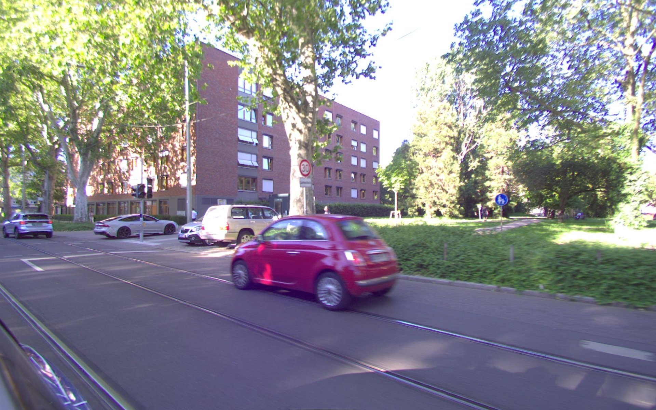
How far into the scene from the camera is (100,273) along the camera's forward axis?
8455mm

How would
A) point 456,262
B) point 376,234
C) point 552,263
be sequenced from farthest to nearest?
point 456,262
point 552,263
point 376,234

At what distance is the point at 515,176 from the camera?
1803 inches

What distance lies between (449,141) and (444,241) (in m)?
34.1

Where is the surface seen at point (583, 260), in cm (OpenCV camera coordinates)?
(514, 108, 672)

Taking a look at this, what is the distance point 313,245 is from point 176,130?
34.0 metres

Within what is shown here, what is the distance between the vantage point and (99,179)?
182 feet

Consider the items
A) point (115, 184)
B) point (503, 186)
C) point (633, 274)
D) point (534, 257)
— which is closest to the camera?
point (633, 274)

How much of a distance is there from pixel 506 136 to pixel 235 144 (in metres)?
34.6

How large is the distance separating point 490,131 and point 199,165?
3820 cm

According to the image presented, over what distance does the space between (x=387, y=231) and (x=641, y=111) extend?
81.0ft

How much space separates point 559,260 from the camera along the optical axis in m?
6.88

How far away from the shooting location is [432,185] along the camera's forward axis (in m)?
40.7

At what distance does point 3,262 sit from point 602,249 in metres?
15.8

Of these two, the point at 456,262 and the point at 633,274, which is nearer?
the point at 633,274

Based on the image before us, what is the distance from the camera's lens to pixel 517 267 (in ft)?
23.8

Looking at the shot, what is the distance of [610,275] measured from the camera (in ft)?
20.5

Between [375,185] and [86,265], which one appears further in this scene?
[375,185]

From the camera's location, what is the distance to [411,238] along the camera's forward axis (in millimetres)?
5640

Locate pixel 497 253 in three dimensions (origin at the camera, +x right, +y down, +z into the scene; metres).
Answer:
(4.03, 1.11, 7.84)

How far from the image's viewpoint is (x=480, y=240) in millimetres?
9343

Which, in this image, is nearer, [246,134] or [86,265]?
[86,265]

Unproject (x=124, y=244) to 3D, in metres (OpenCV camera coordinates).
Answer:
(-10.28, 2.02, 17.67)
